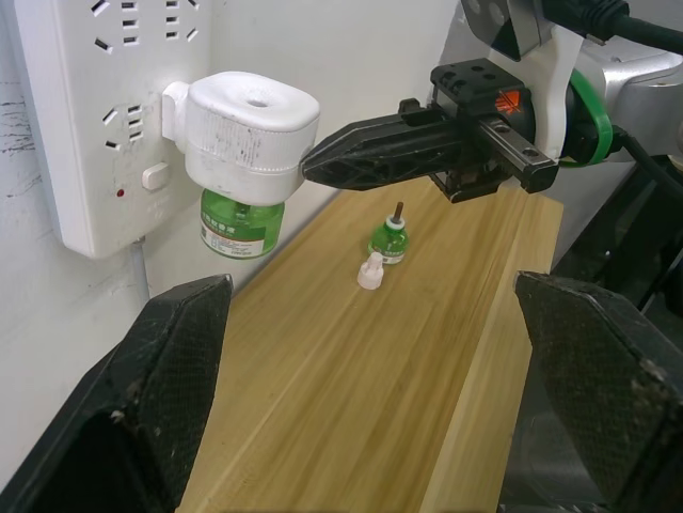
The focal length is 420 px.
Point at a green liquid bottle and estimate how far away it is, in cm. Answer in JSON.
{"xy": [240, 223], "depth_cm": 21.3}
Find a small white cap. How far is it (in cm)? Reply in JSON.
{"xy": [370, 273], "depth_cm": 46.0}
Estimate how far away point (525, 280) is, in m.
0.100
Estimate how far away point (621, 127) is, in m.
0.220
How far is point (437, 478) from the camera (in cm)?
33.2
